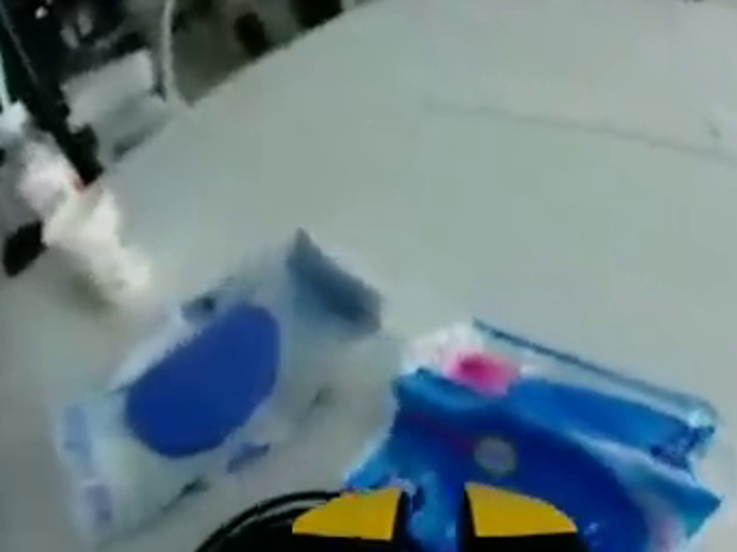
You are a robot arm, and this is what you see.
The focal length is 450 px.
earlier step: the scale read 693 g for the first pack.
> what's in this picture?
a blurry view of a pale table with two soft packs on it, one whitish with a blue oval and one mostly blue, with yellow and black gripper fingers at the bottom and some clutter at the top left.
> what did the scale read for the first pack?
it read 693 g.
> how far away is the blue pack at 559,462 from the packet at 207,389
17.7 cm
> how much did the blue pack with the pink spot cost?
i can't tell what it cost from the photo.
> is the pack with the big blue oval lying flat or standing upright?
it's lying flat on the table.
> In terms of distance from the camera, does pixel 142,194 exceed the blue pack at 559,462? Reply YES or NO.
YES
